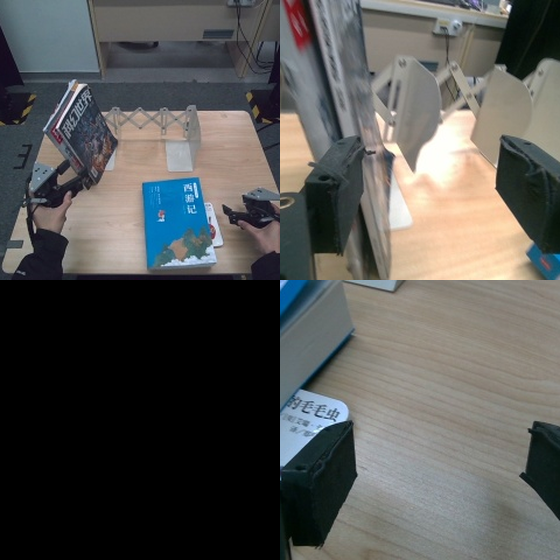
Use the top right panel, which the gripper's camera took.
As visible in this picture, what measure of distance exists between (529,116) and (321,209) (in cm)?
31.9

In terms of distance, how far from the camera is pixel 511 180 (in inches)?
3.63

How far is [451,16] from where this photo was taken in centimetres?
156.2

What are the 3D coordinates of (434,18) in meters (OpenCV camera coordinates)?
(0.086, -0.740, 1.534)

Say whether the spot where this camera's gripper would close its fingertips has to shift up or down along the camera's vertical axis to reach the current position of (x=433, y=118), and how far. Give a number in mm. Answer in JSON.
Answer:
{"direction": "up", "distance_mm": 31}

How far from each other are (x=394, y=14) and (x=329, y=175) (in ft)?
5.103

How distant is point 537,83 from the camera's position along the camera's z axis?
1.430 ft

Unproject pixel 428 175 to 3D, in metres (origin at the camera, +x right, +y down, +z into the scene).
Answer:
(0.012, 0.053, 0.378)

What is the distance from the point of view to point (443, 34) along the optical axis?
160.9 cm

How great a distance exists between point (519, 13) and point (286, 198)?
5.579ft

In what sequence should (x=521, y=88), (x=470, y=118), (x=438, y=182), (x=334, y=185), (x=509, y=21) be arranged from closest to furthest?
(x=334, y=185), (x=521, y=88), (x=438, y=182), (x=470, y=118), (x=509, y=21)

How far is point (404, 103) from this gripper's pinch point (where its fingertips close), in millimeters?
252

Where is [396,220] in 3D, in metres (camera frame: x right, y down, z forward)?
(-0.029, 0.094, 0.295)

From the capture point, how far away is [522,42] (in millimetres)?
1514

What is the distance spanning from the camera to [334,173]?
6.8cm

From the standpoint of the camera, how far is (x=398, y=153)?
0.409 meters

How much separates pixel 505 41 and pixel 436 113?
1.466 m

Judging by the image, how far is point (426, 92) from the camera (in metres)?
0.302

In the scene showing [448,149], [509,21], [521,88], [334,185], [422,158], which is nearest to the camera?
[334,185]

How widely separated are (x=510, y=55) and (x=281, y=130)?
1.482 meters

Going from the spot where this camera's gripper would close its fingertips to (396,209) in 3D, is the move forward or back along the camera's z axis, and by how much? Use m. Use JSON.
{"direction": "forward", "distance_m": 0.196}

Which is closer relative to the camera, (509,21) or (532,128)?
(532,128)

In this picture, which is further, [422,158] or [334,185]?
[422,158]

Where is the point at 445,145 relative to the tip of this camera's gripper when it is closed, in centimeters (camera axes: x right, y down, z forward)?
(4.1, 0.3, 34.7)

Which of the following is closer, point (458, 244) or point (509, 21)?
point (458, 244)

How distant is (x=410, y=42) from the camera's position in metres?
1.564

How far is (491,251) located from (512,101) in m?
0.197
